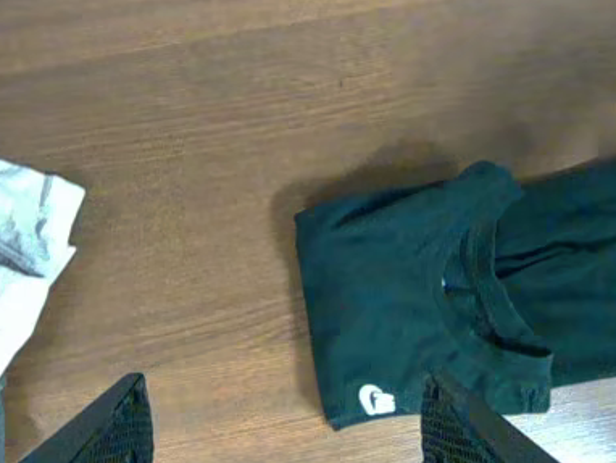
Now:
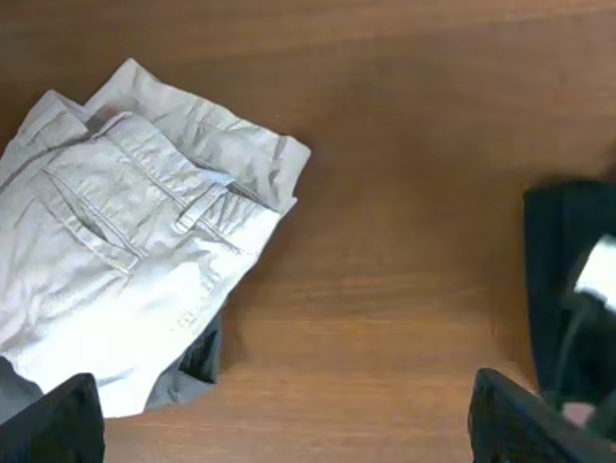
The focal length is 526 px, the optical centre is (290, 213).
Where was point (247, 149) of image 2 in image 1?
[6, 197]
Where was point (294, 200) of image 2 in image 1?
[71, 250]
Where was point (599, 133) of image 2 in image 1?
[379, 137]
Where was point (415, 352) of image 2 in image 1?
[226, 395]
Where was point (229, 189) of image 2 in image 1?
out of view
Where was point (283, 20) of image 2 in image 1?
[32, 35]
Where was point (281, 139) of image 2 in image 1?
[47, 180]
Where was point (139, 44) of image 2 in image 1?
out of view
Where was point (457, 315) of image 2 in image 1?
[263, 348]
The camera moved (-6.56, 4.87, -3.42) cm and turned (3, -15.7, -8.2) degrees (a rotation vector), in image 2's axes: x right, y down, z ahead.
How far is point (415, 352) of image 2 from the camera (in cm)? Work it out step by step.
Match in image 1: (226, 395)
Lens distortion: small
With the camera's turn undone = (226, 395) rotated by (-3, 15.7, 8.2) degrees = (343, 425)
Parallax in y = 425 - 352 = 73 px
Pixels from centre = 425 - 213 = 212 px
Depth = (focal length * move down - pixels from centre * move ahead) / parallax = (526 * 4.87 - 212 * (-3.42)) / 73 = (2561.62 - (-725.04)) / 73 = 3286.66 / 73 = 45.0 cm
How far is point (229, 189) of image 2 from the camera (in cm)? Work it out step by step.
Match in image 1: out of view, so can't triangulate
Depth by eye: about 46.5 cm
